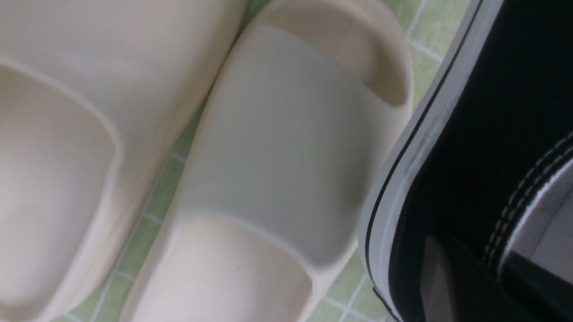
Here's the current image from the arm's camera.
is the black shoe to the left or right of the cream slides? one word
Right
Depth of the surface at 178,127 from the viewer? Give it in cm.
21.0
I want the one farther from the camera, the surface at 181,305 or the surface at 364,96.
surface at 181,305
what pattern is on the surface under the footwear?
It has a grid of pale lines.
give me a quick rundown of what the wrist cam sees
Two cream slip-on slides sit side by side on a green surface with a pale grid. On the right is a black shoe with a white sole edge, close to the camera. Dark shapes that may be the gripper show at the bottom right.
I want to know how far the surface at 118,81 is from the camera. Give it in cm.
17.1
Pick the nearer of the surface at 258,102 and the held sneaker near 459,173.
held sneaker near 459,173
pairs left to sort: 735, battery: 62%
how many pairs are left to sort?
735 pairs
